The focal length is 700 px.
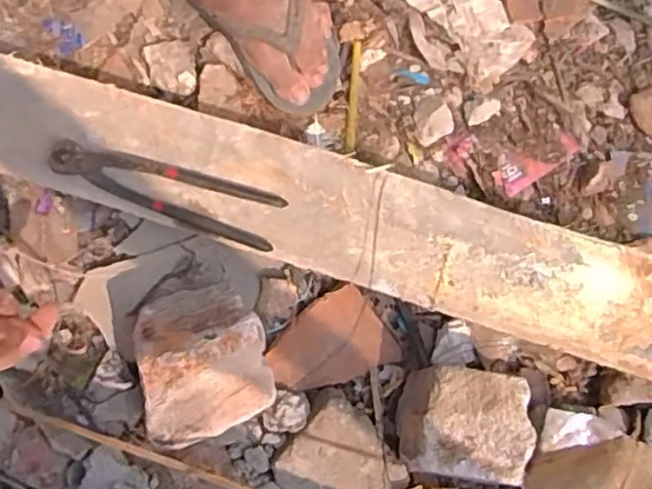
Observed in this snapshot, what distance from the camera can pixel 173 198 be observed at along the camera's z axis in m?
0.686

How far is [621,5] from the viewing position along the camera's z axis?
92.1 centimetres

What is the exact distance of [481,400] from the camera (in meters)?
0.636

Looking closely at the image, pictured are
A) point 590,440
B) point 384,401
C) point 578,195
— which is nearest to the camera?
point 590,440

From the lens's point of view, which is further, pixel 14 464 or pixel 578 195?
pixel 578 195

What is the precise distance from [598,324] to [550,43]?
399 millimetres

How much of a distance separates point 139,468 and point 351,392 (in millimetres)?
221

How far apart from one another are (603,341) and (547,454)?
12.0cm

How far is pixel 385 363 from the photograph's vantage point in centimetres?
73.5

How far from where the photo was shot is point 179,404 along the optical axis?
582mm

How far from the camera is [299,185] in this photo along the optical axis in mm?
685

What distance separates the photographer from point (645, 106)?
84.4 cm

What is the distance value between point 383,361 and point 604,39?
0.509m

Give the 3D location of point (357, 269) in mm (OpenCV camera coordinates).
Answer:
(30, 24, 675)

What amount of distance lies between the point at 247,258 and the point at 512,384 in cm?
29.6

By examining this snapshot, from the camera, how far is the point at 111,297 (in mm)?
725

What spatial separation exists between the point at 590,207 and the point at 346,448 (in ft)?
1.327

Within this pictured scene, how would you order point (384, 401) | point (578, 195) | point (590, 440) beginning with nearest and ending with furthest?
point (590, 440), point (384, 401), point (578, 195)

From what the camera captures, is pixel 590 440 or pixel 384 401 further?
pixel 384 401

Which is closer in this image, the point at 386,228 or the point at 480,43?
the point at 386,228

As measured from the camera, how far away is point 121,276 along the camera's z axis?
73.3 cm

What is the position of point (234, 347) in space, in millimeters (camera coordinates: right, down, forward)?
(-77, 87, 592)

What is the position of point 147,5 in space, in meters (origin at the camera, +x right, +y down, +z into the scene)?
(-0.204, -0.273, 0.819)
